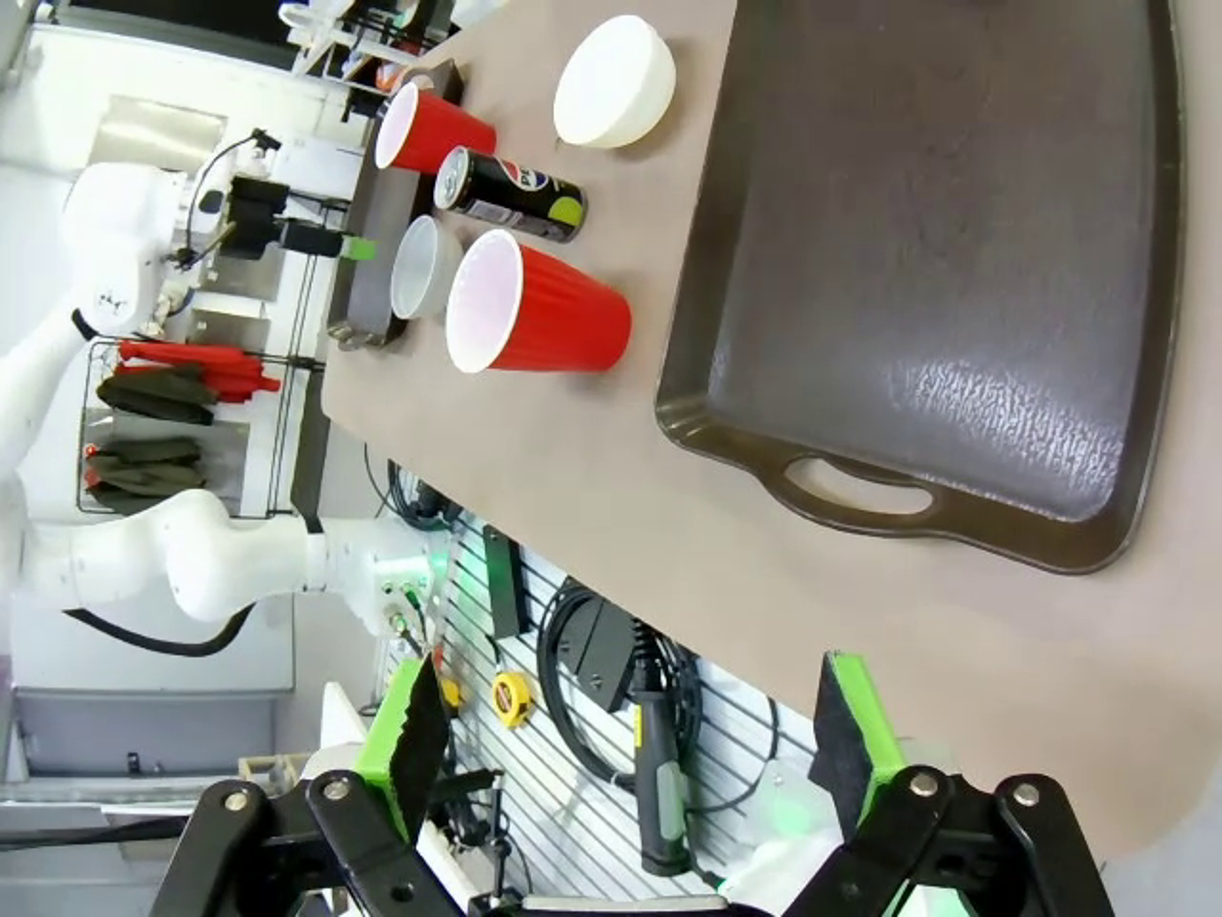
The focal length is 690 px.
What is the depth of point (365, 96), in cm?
321.0
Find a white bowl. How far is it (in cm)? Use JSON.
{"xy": [617, 85], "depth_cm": 44.9}
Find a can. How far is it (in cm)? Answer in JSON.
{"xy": [489, 190], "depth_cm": 49.4}
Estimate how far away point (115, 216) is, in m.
0.51
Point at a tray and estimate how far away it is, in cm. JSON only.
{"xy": [930, 277], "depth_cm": 31.5}
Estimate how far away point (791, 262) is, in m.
0.38
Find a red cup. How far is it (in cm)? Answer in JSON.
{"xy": [524, 310], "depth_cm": 42.1}
